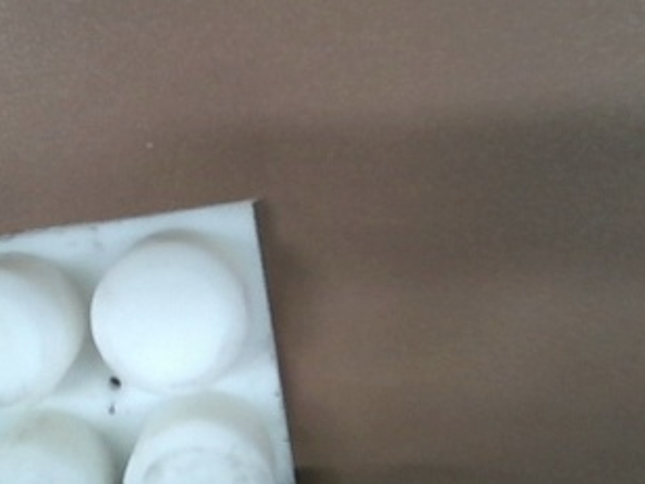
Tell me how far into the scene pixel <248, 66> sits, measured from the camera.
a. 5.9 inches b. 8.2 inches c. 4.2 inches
a. 5.9 inches
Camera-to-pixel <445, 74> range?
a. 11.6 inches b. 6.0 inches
b. 6.0 inches
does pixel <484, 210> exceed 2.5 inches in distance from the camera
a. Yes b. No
a. Yes
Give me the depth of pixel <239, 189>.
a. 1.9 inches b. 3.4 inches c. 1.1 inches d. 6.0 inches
d. 6.0 inches
